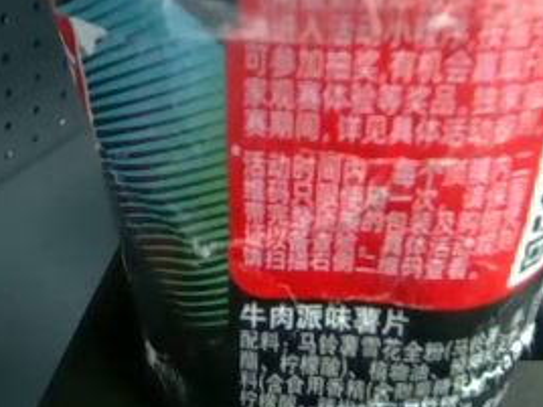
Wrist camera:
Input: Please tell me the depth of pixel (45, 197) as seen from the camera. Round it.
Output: ~43 cm.
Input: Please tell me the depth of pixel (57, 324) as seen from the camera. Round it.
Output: ~37 cm.
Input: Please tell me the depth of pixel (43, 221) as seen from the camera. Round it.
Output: ~42 cm.
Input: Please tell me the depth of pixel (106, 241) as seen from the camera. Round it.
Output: ~42 cm.
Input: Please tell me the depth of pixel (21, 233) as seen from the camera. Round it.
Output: ~40 cm.
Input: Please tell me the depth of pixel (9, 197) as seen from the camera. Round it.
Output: ~42 cm.
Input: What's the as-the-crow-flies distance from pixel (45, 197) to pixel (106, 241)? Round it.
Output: ~5 cm.
